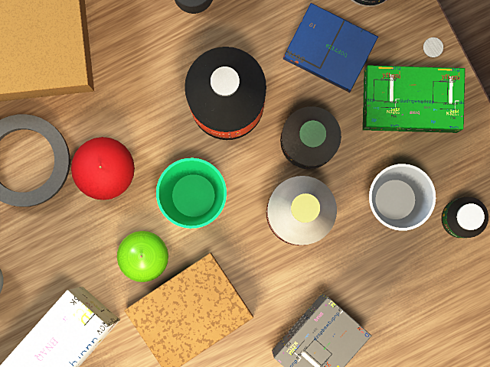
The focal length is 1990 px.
Judge whether pixel (x=341, y=165) lies more than 4 feet away from the camera.
yep
Looking at this photo, what's the depth of the box at (x=330, y=47)?
7.7 feet
Could you estimate how far the bottle at (x=226, y=92) is from the camera?
6.8 feet
Camera distance of the cup at (x=191, y=193)?
7.8 feet
please estimate depth for pixel (x=364, y=43)
7.7 feet
Kindly provide the distance between the bottle at (x=226, y=92) and the box at (x=330, y=47).
1.0 feet
